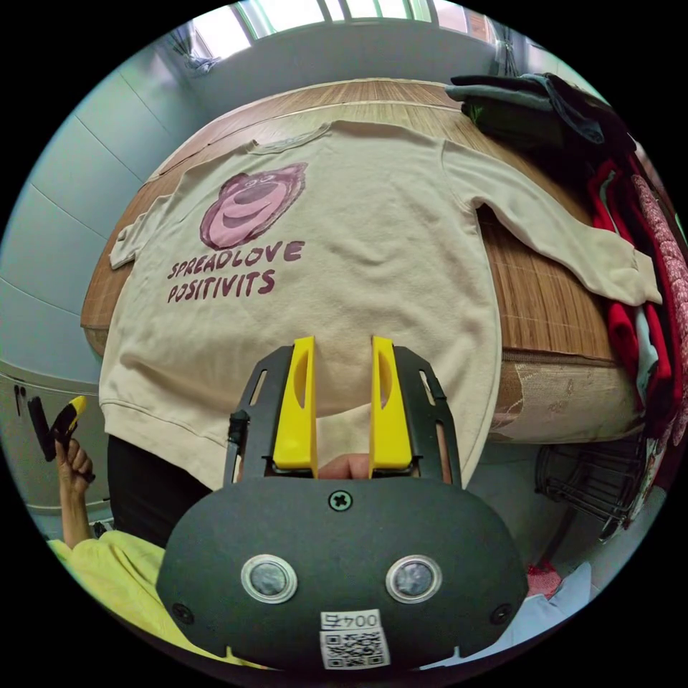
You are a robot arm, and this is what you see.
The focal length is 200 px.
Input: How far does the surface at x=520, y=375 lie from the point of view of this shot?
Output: About 5.3in
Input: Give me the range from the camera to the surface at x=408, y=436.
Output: About 2.7in
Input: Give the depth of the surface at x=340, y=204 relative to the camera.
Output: About 7.7in
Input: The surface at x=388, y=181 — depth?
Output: About 7.6in
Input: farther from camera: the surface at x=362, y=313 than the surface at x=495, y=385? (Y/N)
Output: Y
